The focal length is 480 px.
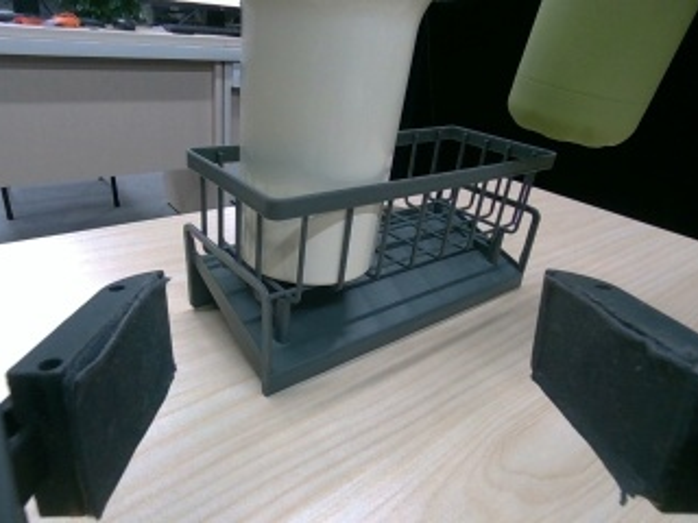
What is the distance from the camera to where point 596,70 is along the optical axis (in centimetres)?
24.1

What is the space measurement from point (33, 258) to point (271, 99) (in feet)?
0.822

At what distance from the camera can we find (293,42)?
0.632 feet

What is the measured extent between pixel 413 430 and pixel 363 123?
148 mm

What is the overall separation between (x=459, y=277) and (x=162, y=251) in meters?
0.230

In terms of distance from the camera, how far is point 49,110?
1.246 meters

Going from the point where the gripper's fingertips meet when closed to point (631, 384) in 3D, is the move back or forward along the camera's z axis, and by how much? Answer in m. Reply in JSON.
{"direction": "back", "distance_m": 0.034}

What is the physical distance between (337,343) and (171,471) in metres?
0.105

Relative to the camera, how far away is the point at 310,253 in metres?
0.235

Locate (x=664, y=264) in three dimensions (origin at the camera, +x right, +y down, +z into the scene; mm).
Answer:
(296, 3, 466)

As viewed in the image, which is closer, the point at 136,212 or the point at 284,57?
the point at 284,57

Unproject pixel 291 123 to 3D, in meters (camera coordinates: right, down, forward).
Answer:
(-0.026, -0.061, 0.208)

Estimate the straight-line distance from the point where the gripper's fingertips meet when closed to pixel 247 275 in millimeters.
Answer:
122

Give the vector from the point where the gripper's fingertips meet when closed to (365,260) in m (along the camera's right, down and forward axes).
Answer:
(0.007, -0.008, 0.143)

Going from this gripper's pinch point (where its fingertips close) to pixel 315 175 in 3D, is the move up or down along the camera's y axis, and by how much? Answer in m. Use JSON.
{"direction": "up", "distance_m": 0.047}

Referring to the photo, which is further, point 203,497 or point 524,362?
point 524,362

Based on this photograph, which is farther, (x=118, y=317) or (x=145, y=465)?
(x=145, y=465)

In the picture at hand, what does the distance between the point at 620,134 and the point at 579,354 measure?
21.5 cm

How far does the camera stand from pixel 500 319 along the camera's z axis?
1.110 feet

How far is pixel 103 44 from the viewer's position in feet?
4.065

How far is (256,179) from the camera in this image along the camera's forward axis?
0.229m

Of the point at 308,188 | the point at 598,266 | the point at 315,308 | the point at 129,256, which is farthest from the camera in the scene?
the point at 598,266

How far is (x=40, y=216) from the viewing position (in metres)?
1.840

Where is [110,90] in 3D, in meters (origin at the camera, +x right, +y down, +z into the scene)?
(-0.695, -0.498, 1.325)

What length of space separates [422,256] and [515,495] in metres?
0.177

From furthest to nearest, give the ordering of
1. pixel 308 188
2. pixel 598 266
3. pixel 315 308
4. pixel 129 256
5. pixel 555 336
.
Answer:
pixel 598 266 → pixel 129 256 → pixel 315 308 → pixel 308 188 → pixel 555 336

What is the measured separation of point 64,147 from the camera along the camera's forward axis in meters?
1.312
